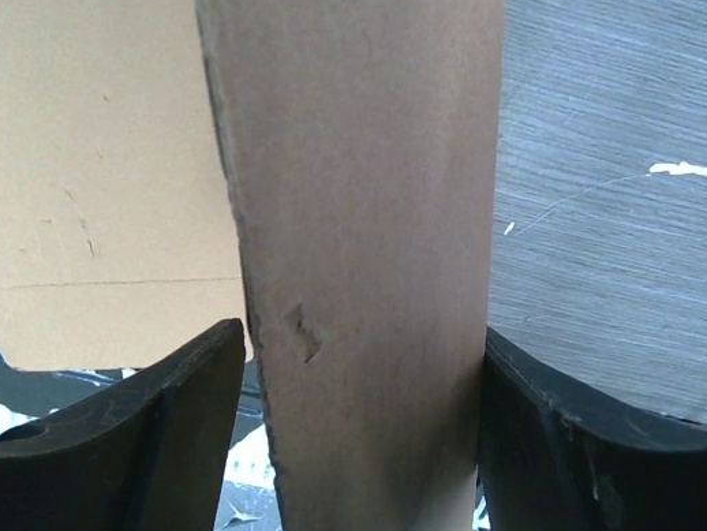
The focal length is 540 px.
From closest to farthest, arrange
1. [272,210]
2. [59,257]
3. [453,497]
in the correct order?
[272,210] → [453,497] → [59,257]

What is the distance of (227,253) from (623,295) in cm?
22.9

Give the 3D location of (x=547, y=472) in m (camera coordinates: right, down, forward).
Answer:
(0.030, 0.032, 0.081)

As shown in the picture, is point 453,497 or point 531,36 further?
point 531,36

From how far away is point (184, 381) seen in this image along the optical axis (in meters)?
0.100

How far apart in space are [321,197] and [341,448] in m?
0.044

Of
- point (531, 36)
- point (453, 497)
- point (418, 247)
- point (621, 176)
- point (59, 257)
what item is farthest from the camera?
point (59, 257)

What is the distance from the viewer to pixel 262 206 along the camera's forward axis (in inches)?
2.82

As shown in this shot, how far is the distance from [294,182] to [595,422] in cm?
5.4

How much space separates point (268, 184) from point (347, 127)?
0.60 inches

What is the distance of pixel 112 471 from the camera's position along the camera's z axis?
0.236ft

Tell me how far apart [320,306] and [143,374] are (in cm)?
4.3

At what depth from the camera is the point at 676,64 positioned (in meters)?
0.251

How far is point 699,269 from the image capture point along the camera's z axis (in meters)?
0.300

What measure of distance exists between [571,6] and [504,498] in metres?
0.225

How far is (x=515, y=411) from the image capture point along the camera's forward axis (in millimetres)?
98

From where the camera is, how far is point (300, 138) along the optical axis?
2.86 inches

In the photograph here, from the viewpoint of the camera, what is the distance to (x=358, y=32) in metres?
0.074

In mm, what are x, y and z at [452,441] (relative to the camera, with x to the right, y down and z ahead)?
(22, 38, 117)

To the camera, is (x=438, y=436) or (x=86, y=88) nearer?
(x=438, y=436)

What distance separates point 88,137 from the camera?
0.900 ft

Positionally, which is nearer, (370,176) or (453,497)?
(370,176)

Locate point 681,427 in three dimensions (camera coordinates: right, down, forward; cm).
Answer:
(4.5, 2.2, 7.3)
